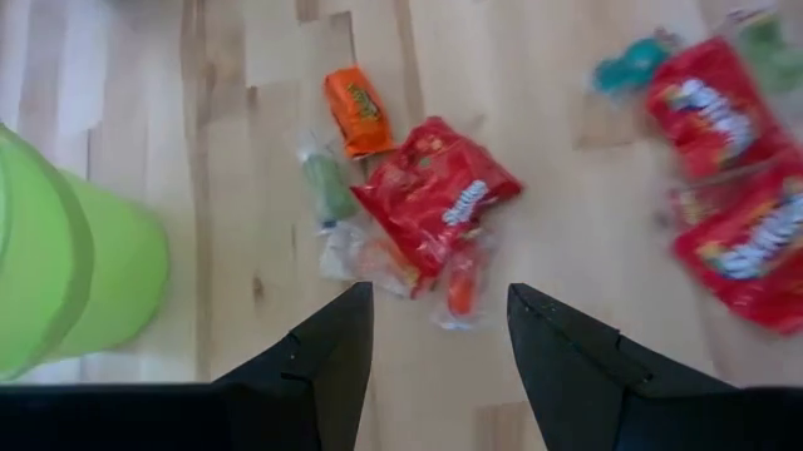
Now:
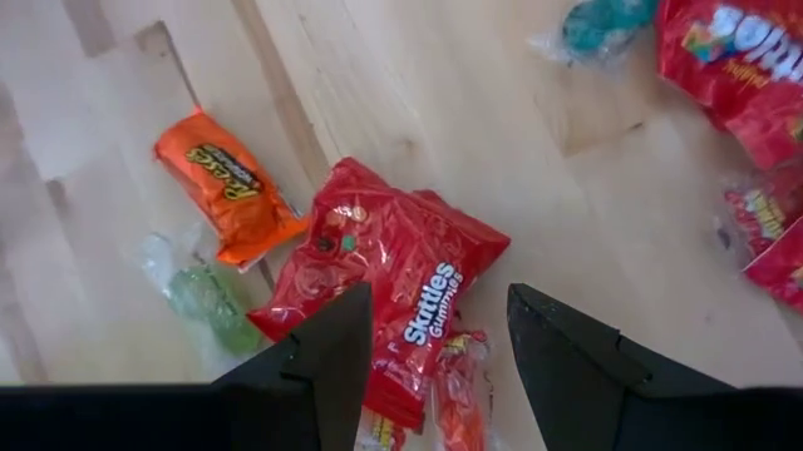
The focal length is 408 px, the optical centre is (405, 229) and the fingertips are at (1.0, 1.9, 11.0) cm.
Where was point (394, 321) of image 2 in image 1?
[439, 206]
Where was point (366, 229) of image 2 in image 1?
[438, 155]
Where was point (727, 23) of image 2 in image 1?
[692, 88]
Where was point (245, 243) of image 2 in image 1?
[361, 145]
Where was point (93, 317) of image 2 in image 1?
[251, 171]
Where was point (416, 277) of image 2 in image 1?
[460, 185]
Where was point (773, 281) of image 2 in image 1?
[685, 253]
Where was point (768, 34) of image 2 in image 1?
[716, 100]
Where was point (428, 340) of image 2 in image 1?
[457, 223]
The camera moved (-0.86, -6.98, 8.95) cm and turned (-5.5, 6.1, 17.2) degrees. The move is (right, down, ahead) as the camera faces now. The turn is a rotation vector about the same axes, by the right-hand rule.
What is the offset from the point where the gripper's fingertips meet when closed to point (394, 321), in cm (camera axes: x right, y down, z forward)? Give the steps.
Match in image 1: (439, 206)
Lens distortion: small
Corrected for the turn = (439, 206) rotated by (5.5, -6.1, -17.2) degrees = (382, 164)
Parallax in y = 164 − 321 = -157 px
Pixels from centre = 164 − 229 = -65 px
Depth = (focal length × move down − pixels from centre × move ahead) / parallax = (408 × (-6.98) − (-65) × 8.95) / (-157) = (-2847.84 − (-581.75)) / (-157) = -2266.09 / (-157) = 14.4 cm
Right of the camera = (x − centre x) × depth / focal length = (394 − 405) × 14.4 / 408 = -0.4 cm
Down from the camera = (y − centre y) × depth / focal length = (321 − 229) × 14.4 / 408 = 3.2 cm
From the fingertips = (right, down, depth) − fingertips = (-0.4, 3.2, 14.4) − (1.0, 1.9, 11.0) = (-1.4, 1.3, 3.4) cm
Is that point where the fingertips would close? no
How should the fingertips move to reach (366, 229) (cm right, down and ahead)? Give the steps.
Match in image 1: (438, 155)
Lens distortion: small
Corrected for the turn = (438, 155) rotated by (5.5, -6.1, -17.2) degrees = (366, 114)
Parallax in y = 114 − 229 = -115 px
Pixels from centre = 114 − 229 = -115 px
Depth = (focal length × move down − pixels from centre × move ahead) / parallax = (408 × (-6.98) − (-115) × 8.95) / (-115) = (-2847.84 − (-1029.25)) / (-115) = -1818.59 / (-115) = 15.8 cm
Right of the camera = (x − centre x) × depth / focal length = (366 − 405) × 15.8 / 408 = -1.5 cm
Down from the camera = (y − centre y) × depth / focal length = (229 − 229) × 15.8 / 408 = 0.0 cm
From the fingertips = (right, down, depth) − fingertips = (-1.5, 0.0, 15.8) − (1.0, 1.9, 11.0) = (-2.5, -1.9, 4.8) cm
Is that point where the fingertips would close? no
